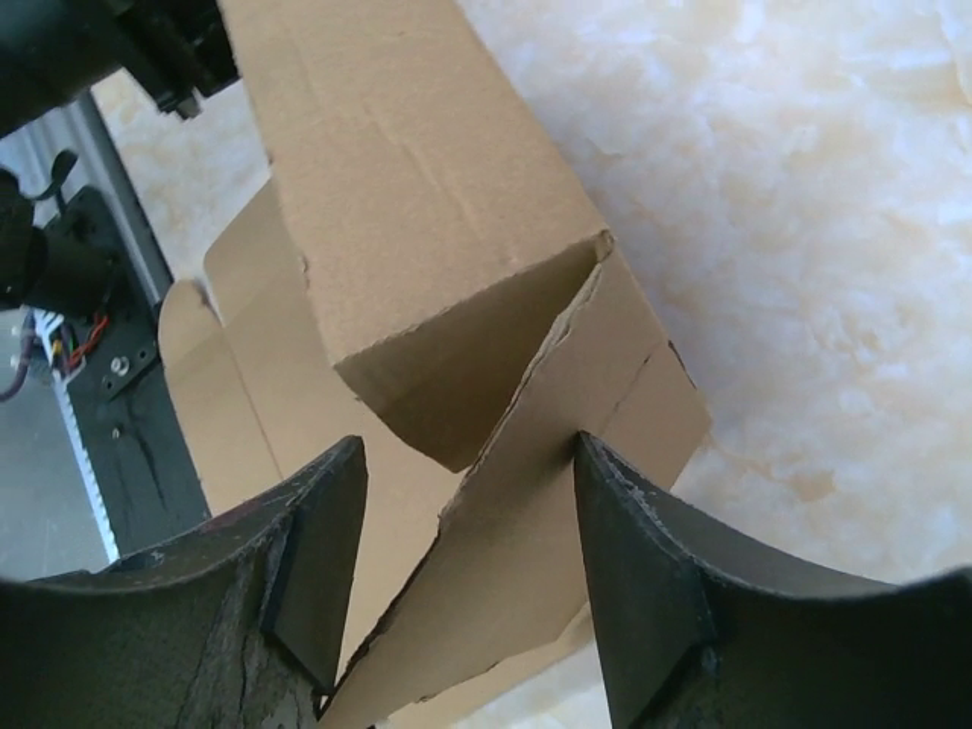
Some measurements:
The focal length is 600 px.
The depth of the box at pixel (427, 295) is 4.5 inches.
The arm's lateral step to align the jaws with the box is 0.3 inches left.
